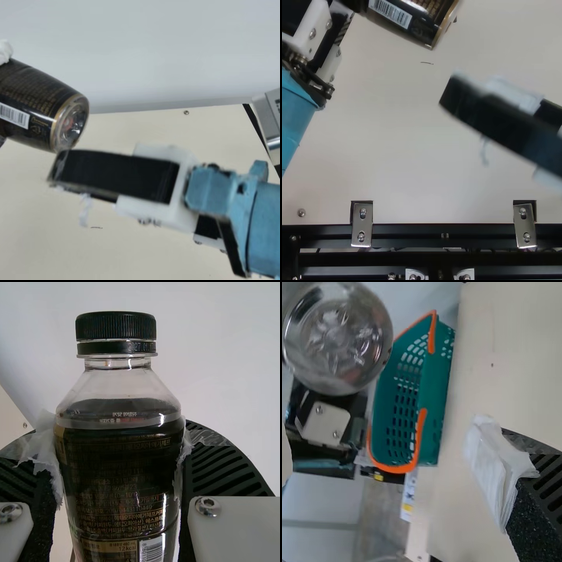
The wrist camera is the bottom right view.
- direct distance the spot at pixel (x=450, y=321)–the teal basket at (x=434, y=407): 1 ft
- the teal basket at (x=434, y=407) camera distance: 2 ft
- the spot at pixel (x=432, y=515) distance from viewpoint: 2 ft
